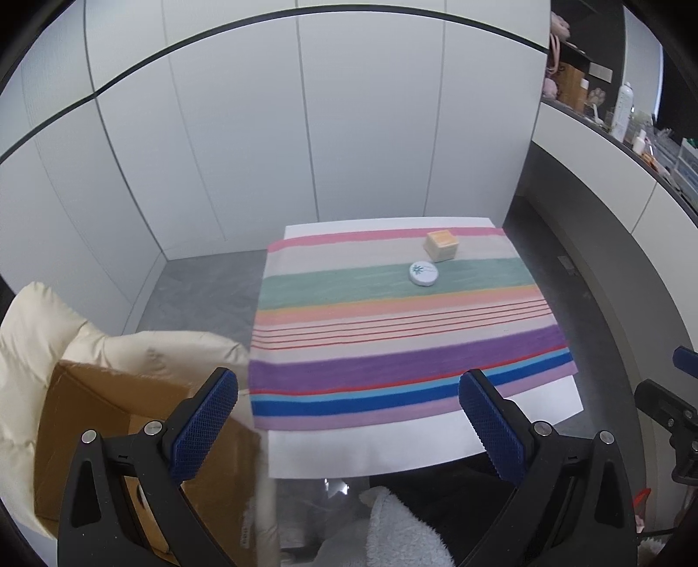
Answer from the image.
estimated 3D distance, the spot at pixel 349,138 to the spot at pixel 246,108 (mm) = 393
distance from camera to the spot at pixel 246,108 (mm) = 726
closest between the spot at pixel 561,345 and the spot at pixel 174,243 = spot at pixel 561,345
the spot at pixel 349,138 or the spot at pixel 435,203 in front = spot at pixel 349,138
